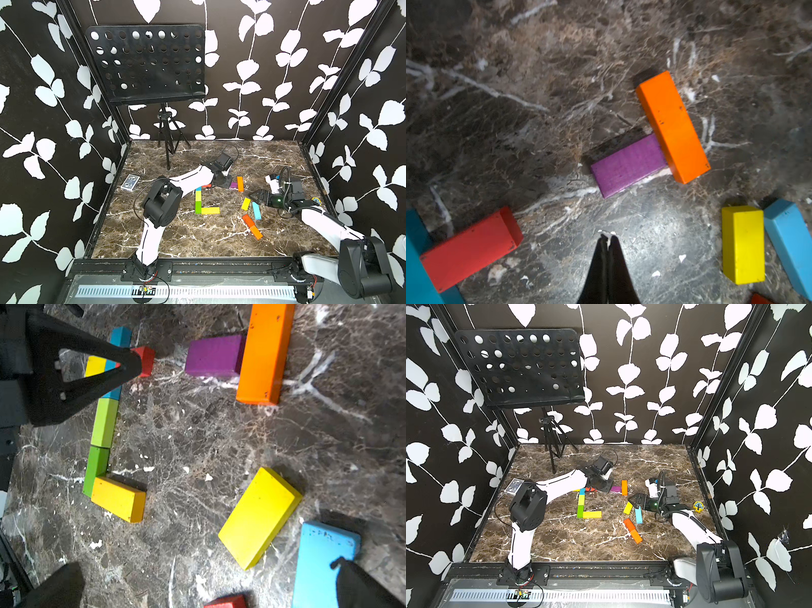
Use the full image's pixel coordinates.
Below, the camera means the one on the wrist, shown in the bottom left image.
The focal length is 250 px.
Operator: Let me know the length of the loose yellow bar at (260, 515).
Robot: 6.3 centimetres
